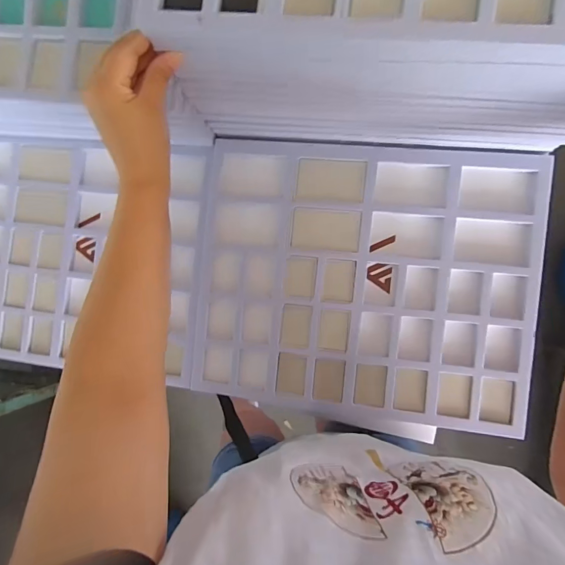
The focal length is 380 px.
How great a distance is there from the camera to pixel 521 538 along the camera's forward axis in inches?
8.81

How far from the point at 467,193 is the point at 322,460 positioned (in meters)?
0.404

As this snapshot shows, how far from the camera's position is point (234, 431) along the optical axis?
0.531 meters

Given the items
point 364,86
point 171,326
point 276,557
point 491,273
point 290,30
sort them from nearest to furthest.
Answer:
point 276,557, point 290,30, point 364,86, point 491,273, point 171,326

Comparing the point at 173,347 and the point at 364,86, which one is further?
the point at 173,347

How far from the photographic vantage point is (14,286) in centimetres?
58.2

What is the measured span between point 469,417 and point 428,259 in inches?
8.09

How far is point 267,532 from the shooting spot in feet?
0.731

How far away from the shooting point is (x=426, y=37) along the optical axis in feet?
0.951

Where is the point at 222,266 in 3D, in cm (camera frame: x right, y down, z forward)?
(-8.3, -2.1, 52.4)

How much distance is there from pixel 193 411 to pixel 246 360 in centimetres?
37.5

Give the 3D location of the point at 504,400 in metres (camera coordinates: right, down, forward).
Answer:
(0.276, 0.148, 0.486)

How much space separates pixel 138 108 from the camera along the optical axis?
32.8 centimetres

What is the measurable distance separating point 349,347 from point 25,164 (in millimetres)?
557

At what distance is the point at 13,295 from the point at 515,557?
67.2 cm

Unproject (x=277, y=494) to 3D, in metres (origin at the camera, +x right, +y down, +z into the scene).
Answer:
(-0.003, 0.141, 0.255)

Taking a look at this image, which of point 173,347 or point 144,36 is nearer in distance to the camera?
point 144,36

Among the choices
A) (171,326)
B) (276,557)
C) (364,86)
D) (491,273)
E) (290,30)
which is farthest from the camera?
(171,326)

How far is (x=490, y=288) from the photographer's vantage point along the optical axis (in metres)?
0.488

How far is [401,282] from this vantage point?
19.68 inches

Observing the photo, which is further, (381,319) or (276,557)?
(381,319)

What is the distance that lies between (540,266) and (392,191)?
0.654ft

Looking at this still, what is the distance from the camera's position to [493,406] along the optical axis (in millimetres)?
486
